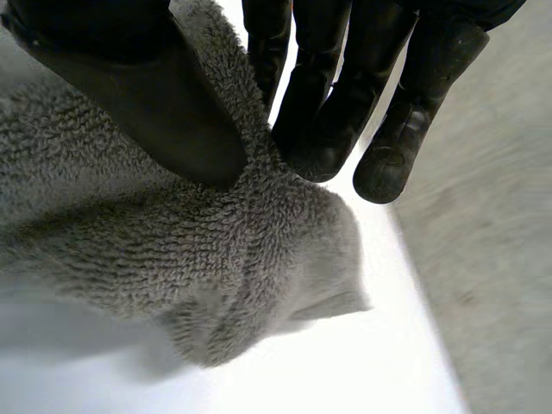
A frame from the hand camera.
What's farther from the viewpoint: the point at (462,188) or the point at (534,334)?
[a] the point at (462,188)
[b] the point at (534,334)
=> a
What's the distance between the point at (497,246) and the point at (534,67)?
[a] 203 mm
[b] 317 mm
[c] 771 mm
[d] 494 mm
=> b
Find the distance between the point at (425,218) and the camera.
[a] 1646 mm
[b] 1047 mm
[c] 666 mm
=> c
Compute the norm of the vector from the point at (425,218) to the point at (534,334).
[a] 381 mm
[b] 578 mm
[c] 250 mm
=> c
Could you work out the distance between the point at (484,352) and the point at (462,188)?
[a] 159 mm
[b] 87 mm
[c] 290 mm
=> c
